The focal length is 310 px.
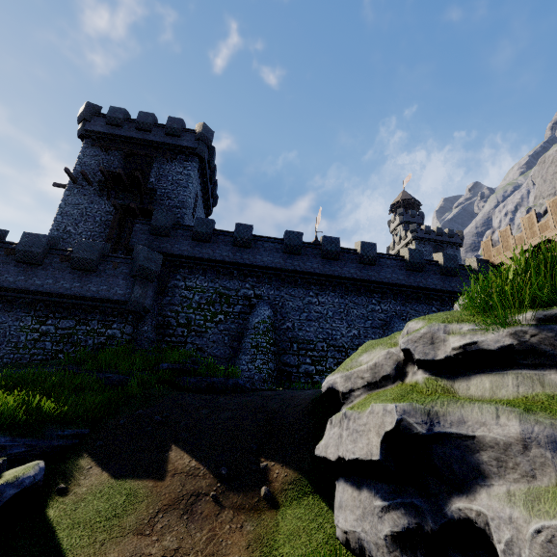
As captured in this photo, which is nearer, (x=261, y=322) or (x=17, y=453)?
(x=17, y=453)

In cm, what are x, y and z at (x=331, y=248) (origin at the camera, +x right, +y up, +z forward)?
(416, 231, 2392)

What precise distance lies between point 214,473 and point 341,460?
193 inches

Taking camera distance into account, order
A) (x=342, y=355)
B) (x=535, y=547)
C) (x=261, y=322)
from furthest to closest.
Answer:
(x=342, y=355)
(x=261, y=322)
(x=535, y=547)

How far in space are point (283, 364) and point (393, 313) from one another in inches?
375

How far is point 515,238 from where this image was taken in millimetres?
23487

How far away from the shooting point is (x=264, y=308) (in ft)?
70.9

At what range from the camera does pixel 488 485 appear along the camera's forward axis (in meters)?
3.77

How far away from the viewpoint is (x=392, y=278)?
24.3 m

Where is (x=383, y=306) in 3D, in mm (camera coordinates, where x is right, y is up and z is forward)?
(8158, -2246, 23887)

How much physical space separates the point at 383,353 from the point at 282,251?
17.8 meters

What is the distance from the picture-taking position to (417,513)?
14.2ft

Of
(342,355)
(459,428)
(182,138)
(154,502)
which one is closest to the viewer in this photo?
(459,428)

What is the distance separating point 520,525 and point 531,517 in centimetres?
16

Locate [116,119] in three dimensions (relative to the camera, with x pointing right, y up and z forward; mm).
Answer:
(-14291, 14014, 27716)

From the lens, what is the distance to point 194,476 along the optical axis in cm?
857

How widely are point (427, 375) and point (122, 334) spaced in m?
17.3

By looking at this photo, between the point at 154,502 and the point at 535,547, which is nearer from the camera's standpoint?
the point at 535,547

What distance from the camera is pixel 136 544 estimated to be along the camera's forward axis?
20.9 feet

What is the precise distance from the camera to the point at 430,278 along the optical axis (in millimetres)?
24831

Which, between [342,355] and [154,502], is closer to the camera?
[154,502]

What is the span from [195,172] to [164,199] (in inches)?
160

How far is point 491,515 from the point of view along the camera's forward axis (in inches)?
140
